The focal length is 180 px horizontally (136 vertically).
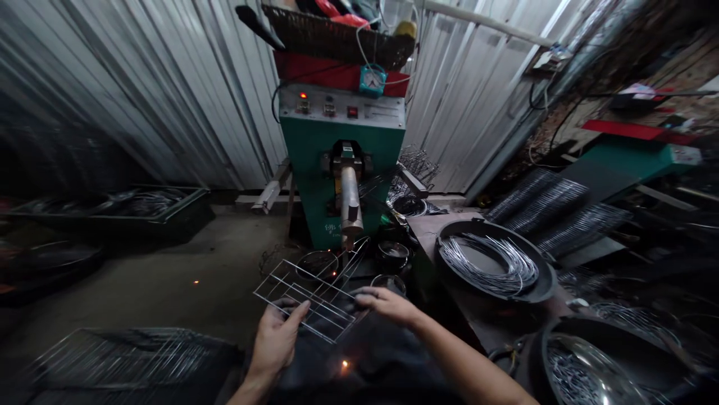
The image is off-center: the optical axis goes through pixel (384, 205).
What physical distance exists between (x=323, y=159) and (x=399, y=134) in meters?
0.255

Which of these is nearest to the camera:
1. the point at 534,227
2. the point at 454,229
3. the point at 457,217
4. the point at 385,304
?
the point at 385,304

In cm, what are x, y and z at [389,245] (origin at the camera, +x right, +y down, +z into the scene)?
(3.2, 32.4, 109.6)

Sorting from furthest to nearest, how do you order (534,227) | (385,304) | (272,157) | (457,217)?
1. (534,227)
2. (272,157)
3. (457,217)
4. (385,304)

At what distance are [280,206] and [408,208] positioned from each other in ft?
3.532

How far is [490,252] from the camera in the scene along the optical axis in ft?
2.334

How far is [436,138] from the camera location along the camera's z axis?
1244 millimetres

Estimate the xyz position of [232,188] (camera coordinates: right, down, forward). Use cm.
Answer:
(-115.6, -17.2, 135.7)

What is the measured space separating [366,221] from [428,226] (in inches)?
11.14

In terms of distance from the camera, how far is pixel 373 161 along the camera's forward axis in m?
0.596

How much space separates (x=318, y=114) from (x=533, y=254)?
37.80 inches

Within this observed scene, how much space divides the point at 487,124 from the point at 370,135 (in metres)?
1.175

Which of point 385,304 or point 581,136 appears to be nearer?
point 385,304

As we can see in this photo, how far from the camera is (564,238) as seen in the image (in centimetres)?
128.6

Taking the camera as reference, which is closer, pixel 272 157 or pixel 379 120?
pixel 379 120

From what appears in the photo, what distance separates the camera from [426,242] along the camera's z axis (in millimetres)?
741

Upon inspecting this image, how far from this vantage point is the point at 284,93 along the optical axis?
0.467m

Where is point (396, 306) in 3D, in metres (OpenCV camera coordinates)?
(0.021, 0.220, 0.295)

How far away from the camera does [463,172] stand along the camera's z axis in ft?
5.282

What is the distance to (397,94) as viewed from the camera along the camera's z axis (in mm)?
565

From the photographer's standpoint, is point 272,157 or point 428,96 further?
point 272,157

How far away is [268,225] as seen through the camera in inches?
54.84

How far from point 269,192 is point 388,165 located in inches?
15.06
